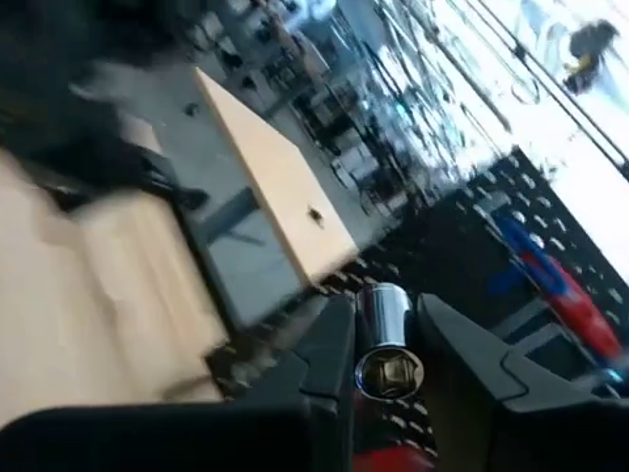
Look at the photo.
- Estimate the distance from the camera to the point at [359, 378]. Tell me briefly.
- Roughly 8.5 centimetres from the viewpoint.
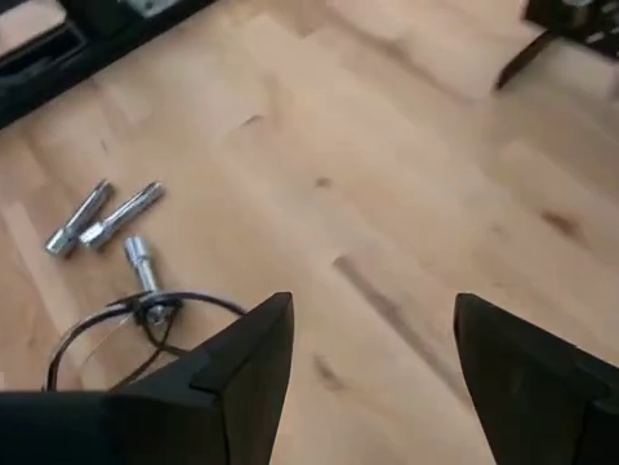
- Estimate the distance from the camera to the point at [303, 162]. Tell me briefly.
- Roughly 33.8 centimetres from the viewpoint.
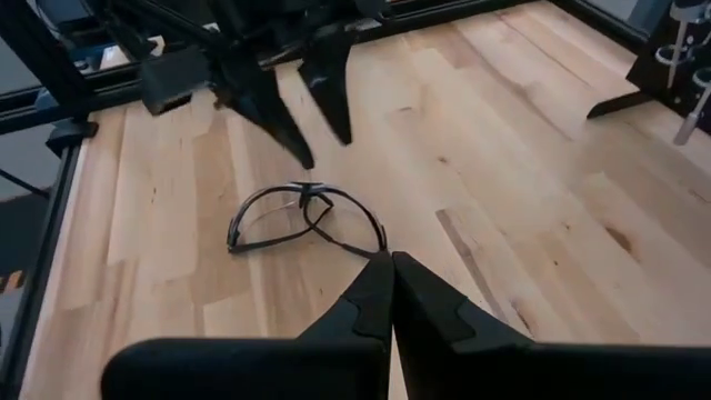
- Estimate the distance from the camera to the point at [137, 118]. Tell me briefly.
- Roughly 47.9 centimetres from the viewpoint.
